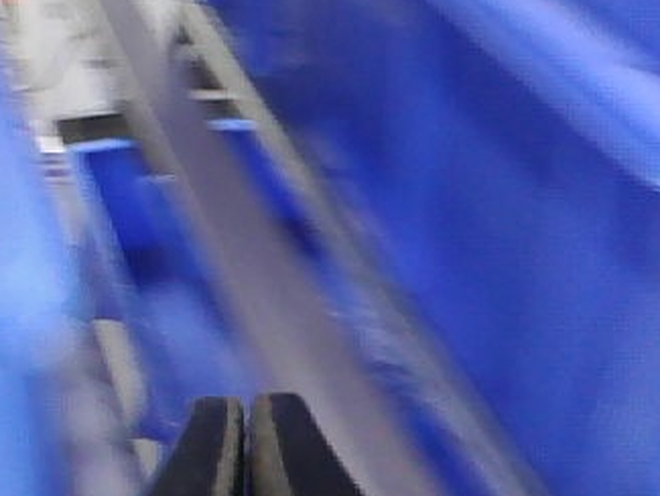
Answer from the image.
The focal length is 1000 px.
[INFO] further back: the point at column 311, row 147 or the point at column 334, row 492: point at column 311, row 147
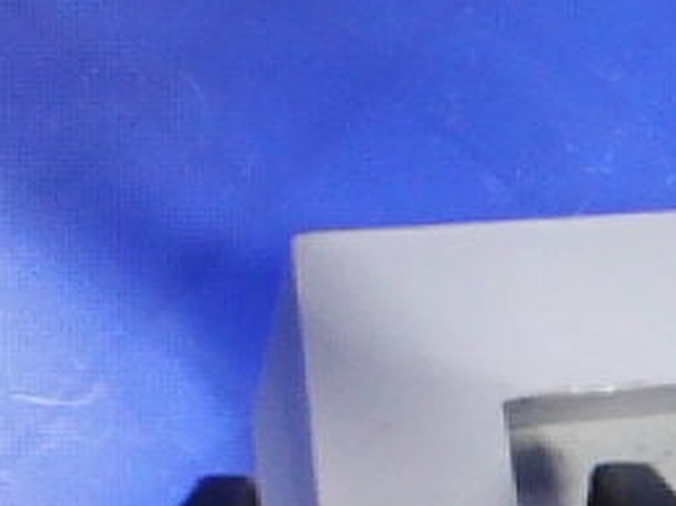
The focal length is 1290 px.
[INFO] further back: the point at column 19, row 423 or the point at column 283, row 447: point at column 19, row 423
